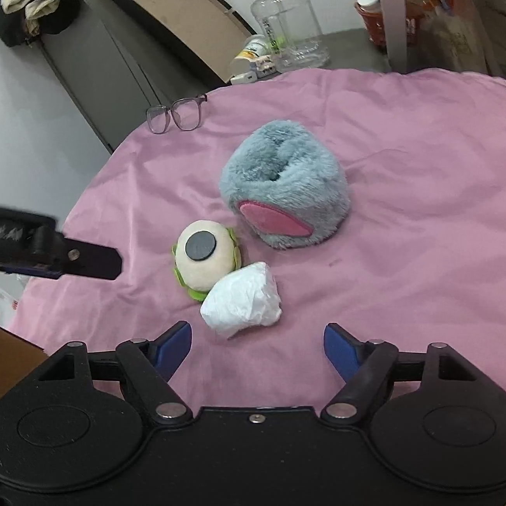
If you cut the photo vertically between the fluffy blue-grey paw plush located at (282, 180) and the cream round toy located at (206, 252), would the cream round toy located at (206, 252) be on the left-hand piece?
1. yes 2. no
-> 1
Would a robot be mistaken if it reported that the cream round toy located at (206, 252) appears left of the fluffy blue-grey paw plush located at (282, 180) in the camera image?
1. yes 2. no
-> 2
